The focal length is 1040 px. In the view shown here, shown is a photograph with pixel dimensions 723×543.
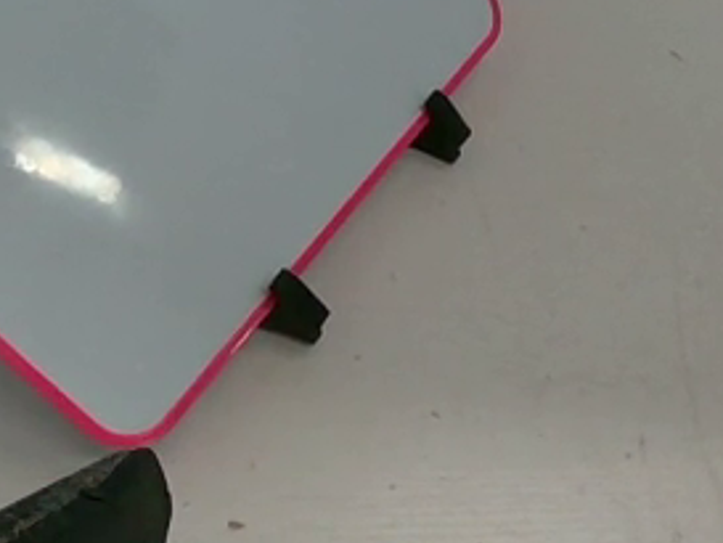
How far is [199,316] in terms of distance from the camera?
47.2cm

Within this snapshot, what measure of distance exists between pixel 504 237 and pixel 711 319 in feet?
0.39

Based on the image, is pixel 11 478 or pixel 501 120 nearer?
pixel 11 478

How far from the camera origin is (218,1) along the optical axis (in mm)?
510

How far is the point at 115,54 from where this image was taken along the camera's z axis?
47.8 centimetres

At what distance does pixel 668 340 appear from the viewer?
527 millimetres

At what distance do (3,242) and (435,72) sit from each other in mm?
247

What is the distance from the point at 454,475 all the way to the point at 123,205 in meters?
0.19

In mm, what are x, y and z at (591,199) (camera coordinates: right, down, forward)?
(130, -40, 577)

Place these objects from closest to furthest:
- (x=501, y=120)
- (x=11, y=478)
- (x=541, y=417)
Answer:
(x=11, y=478) < (x=541, y=417) < (x=501, y=120)

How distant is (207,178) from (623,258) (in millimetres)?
224

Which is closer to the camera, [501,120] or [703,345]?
[703,345]

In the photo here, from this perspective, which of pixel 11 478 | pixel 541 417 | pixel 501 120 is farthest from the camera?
pixel 501 120

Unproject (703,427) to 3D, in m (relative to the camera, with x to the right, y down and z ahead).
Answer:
(0.170, 0.077, 0.498)

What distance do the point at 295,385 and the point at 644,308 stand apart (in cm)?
18.8

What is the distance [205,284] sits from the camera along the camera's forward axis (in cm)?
47.8

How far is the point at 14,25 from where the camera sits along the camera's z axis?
45.8 centimetres

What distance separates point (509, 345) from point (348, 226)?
10.7 cm

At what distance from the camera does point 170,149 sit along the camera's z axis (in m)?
0.48

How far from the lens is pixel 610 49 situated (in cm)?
65.2

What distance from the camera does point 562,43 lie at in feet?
2.14

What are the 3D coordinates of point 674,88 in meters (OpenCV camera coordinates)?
(0.194, -0.113, 0.636)
